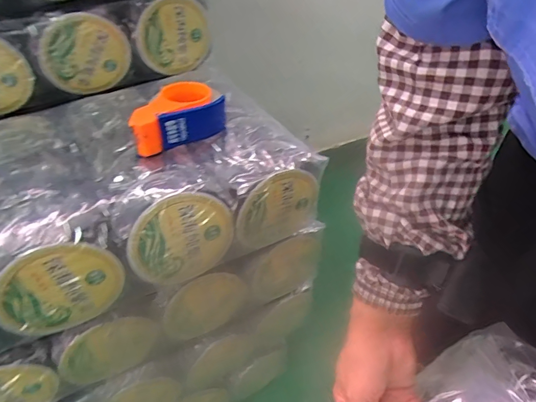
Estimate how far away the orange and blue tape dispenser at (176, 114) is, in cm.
63.6
